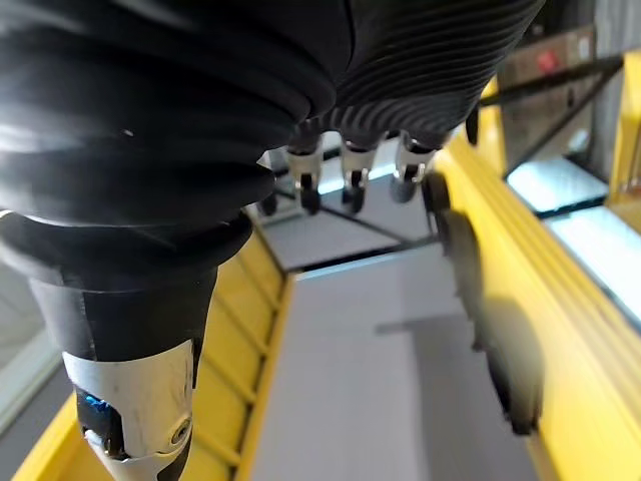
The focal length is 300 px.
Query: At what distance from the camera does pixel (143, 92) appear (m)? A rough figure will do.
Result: 0.04 metres.
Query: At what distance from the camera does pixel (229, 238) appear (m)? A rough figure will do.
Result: 0.07 metres.
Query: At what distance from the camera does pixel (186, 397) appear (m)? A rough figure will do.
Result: 0.08 metres.
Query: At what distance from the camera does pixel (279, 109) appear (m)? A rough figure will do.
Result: 0.06 metres.
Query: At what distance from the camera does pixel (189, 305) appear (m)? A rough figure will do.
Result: 0.07 metres.
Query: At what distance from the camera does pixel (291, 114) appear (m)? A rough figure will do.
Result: 0.07 metres.
